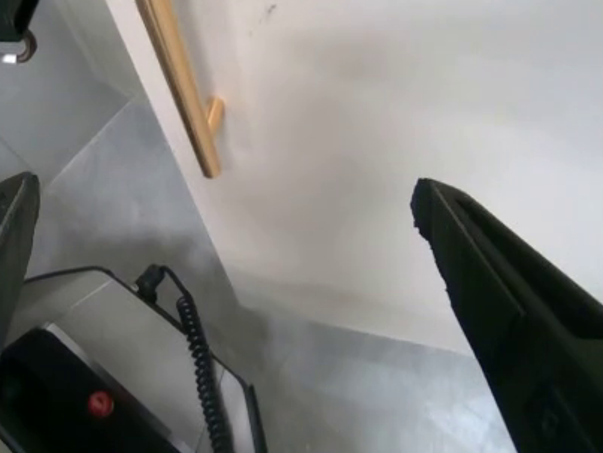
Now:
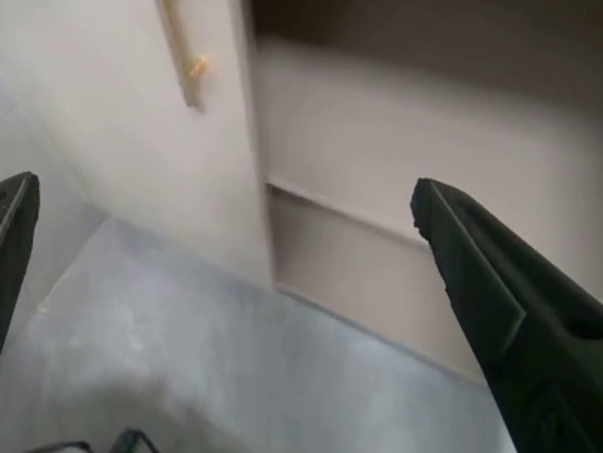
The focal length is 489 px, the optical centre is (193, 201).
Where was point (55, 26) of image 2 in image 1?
out of view
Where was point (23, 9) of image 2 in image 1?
out of view
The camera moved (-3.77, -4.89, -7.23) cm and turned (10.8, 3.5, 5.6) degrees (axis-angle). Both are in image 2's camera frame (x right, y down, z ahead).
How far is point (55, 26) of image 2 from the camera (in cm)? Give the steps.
Same point in image 1: out of view, so can't triangulate
Estimated depth ≈ 50.6 cm
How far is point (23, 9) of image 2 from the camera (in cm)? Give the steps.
Same point in image 1: out of view, so can't triangulate
Estimated depth ≈ 51.3 cm
